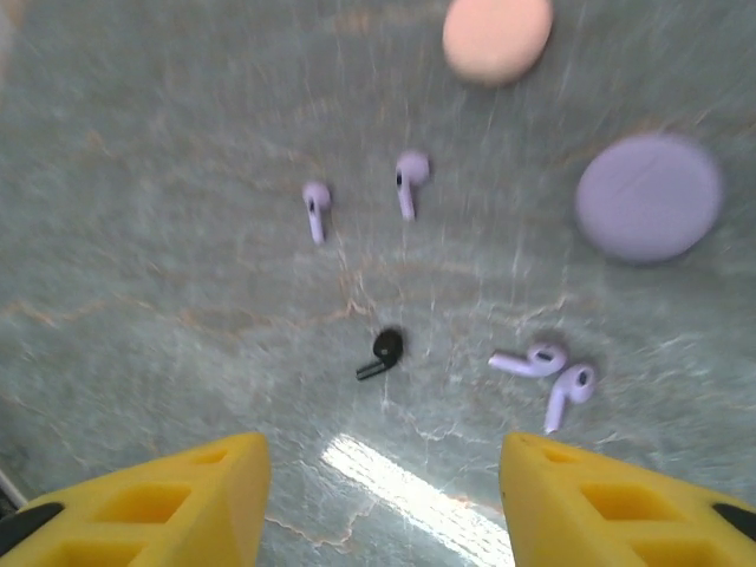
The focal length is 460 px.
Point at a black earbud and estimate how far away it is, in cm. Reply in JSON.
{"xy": [382, 351], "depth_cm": 22.7}
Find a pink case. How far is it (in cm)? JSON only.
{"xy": [497, 36], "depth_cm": 20.4}
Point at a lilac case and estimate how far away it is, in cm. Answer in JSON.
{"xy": [651, 195], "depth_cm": 17.1}
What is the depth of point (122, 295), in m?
0.331
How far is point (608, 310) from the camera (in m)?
0.192
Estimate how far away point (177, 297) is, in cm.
30.5
